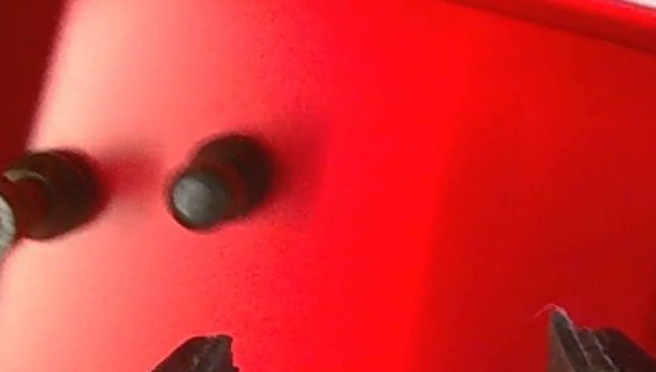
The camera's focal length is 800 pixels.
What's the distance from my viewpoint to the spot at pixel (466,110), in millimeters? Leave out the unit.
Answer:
147
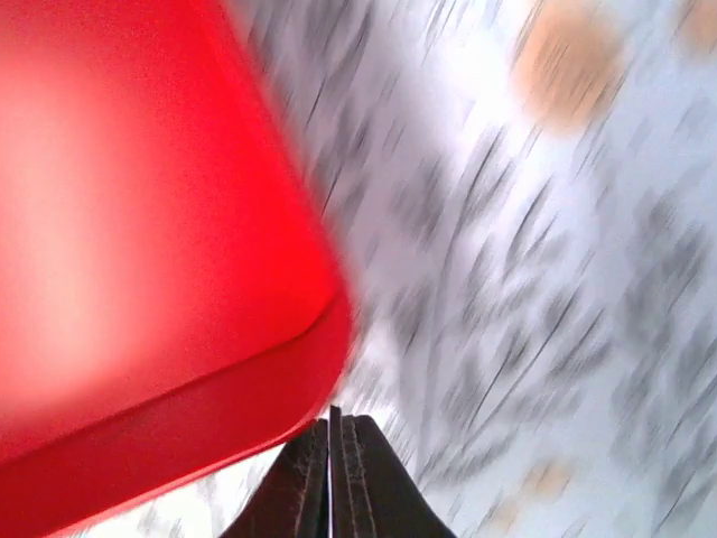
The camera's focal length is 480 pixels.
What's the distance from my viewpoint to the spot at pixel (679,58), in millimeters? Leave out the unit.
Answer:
131
